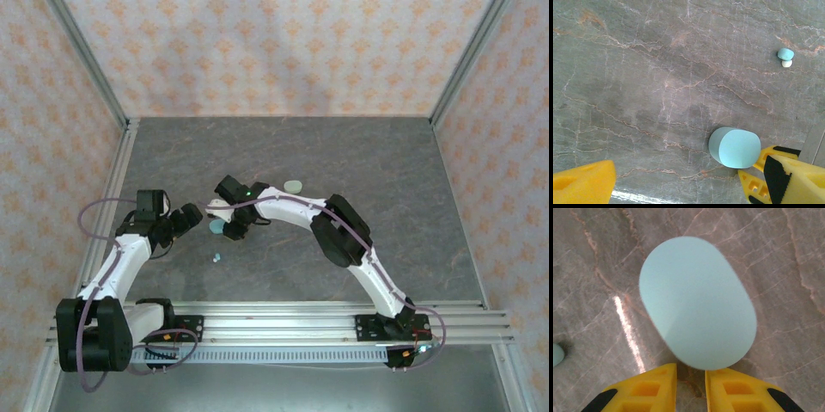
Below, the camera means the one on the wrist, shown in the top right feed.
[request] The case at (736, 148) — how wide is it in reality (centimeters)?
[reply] 4.0 cm
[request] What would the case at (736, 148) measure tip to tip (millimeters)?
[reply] 59 mm.
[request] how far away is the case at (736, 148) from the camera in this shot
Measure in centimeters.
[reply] Close to 17.0 cm.
